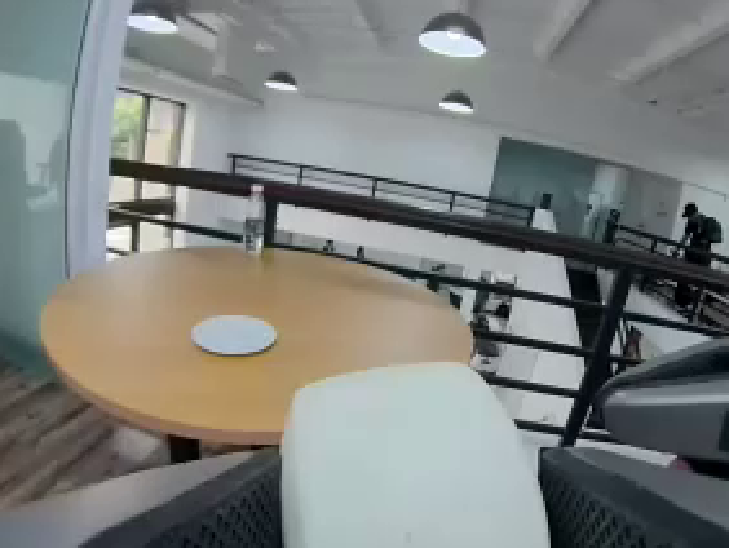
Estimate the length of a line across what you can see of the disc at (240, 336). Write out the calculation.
Real span ~ 15.2 cm
Endpoints: (192, 336), (275, 336)
Span in the image = 275 - 192 = 83 px
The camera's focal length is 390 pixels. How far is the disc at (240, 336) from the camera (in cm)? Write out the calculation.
Distance from the camera = focal length * real span / span in the image = 390 * 15.2 / 83 = 71.4 cm
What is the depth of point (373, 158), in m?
7.075
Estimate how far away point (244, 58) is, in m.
4.580
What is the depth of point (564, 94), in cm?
635.2
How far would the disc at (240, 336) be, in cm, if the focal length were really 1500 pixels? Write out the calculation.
Distance from the camera = focal length * real span / span in the image = 1500 * 15.2 / 83 = 274.7 cm
